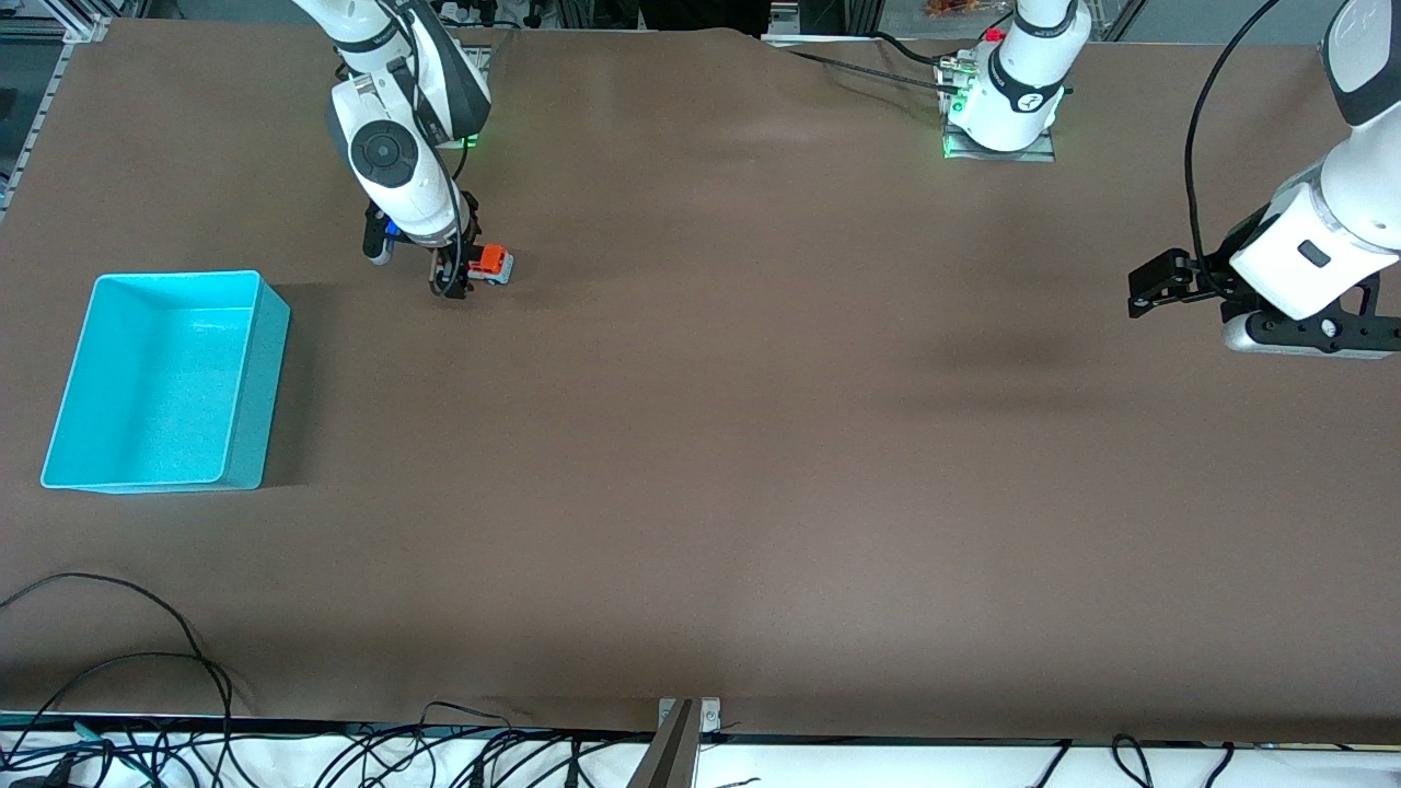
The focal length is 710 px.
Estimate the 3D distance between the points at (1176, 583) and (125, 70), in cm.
195.3
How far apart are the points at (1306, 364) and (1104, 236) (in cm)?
36.1
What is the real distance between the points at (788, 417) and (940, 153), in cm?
55.2
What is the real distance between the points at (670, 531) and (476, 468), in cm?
30.5
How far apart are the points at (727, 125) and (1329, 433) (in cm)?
106.7
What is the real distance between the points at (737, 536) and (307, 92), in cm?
110.3
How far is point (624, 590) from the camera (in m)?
1.009
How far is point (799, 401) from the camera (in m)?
1.100
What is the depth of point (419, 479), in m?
1.059
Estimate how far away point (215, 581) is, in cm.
101.7
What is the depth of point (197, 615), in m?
1.000
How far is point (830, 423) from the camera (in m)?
1.088
